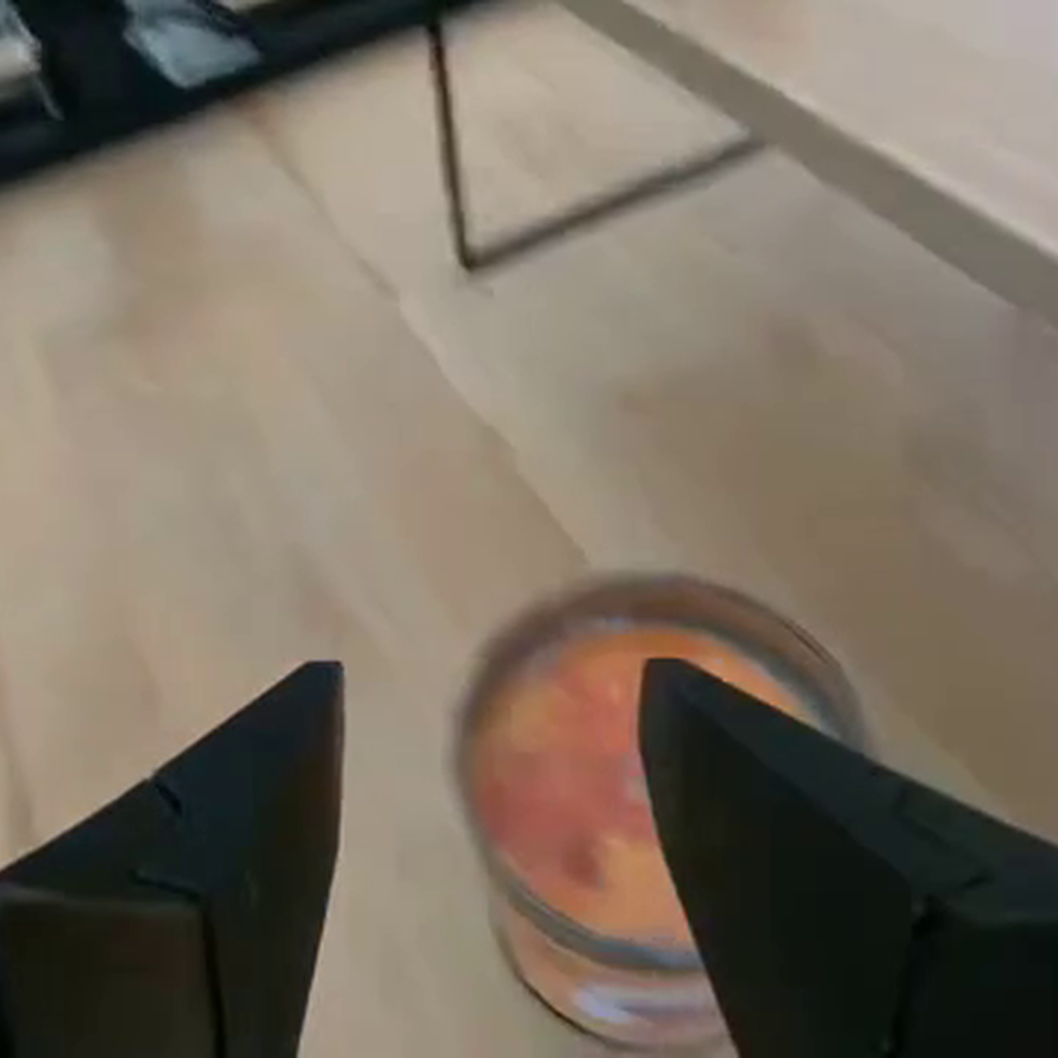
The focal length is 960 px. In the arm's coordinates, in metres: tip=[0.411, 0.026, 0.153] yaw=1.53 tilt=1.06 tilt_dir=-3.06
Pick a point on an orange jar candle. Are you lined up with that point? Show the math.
Orange jar candle: at (586, 906)
Going straight down, the gripper lands at: (548, 901)
Offset right in the picture ≈ 0.007 m
Offset up in the picture ≈ 0.000 m
Picture right, in the arm's axes = (cos(yaw), sin(yaw)) = (cos(1.53), sin(1.53)) = (0.041, 0.999)
Picture up, in the arm's axes = (-sin(yaw), cos(yaw)) = (-0.999, 0.041)
Move = offset right * picture right + offset up * picture up = 0.007 * (0.041, 0.999) + 0.000 * (-0.999, 0.041) = (0.000, 0.007) m
Target = tip + move = (0.411, 0.026) + (0.000, 0.007) = (0.411, 0.033) m
Length of the move = sqrt(0.000^2 + 0.007^2) = 0.007 m
Lined up (within 0.02 m)? 0.007 < 0.02, so yes
